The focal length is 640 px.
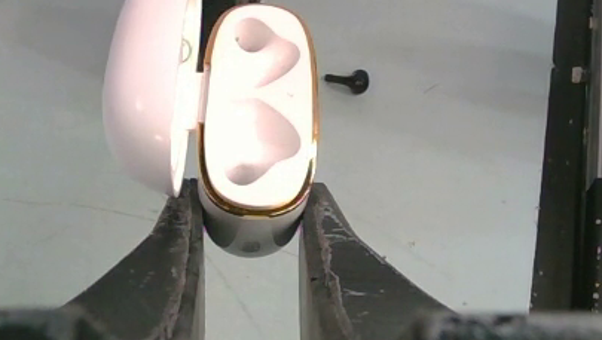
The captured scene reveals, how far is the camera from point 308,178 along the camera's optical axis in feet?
0.396

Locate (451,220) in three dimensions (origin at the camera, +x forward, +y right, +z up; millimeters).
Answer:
(402, 92, -30)

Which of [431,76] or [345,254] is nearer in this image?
[345,254]

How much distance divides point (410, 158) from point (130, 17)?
329mm

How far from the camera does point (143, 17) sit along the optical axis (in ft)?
0.363

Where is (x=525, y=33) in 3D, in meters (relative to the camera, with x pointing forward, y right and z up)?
(0.474, 0.166, 0.102)

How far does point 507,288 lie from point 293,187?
296 millimetres

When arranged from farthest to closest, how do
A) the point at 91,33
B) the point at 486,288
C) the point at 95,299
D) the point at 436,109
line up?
the point at 91,33
the point at 436,109
the point at 486,288
the point at 95,299

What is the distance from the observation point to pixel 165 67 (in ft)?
0.352

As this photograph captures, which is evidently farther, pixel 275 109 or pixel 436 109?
pixel 436 109

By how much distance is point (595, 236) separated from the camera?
395 millimetres

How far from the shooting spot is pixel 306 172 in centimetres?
12.0

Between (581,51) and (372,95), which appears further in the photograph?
(581,51)

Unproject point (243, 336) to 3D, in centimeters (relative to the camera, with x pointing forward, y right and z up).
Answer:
(36.7, -3.3, -9.3)

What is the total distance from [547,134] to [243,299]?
0.233 meters

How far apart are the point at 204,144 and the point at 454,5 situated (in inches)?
16.25

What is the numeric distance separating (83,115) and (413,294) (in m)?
0.394

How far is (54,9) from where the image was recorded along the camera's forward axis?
1.601 feet

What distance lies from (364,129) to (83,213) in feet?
0.627

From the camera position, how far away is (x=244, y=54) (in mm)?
132

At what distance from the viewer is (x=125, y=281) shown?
0.288ft

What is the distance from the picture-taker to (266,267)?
38.6 cm

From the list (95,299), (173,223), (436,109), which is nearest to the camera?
(95,299)
